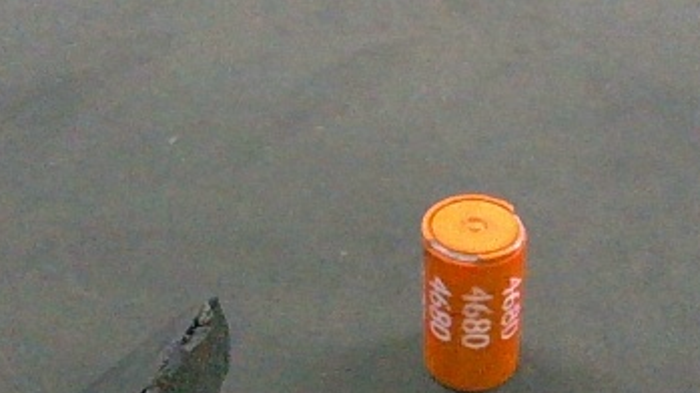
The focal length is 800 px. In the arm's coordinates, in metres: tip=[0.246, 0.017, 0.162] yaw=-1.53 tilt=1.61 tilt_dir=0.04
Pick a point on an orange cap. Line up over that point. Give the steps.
Orange cap: pixel (472, 293)
Where the gripper would land: below the image
Error right in the image ≈ -0.006 m
Error up in the image ≈ 0.189 m
Image right, in the arm's axes = (cos(yaw), sin(yaw)) = (cos(-1.53), sin(-1.53)) = (0.041, -0.999)
Image up, in the arm's axes = (-sin(yaw), cos(yaw)) = (0.999, 0.041)
Move = error right × image right + error up × image up = -0.006 × (0.041, -0.999) + 0.189 × (0.999, 0.041) = (0.189, 0.014) m
Goal = tip + move = (0.246, 0.017) + (0.189, 0.014) = (0.435, 0.031) m
Distance to move = √(0.189² + 0.014²) = 0.190 m
Already lined up (within 0.02 m)? 0.190 ≥ 0.02, so no
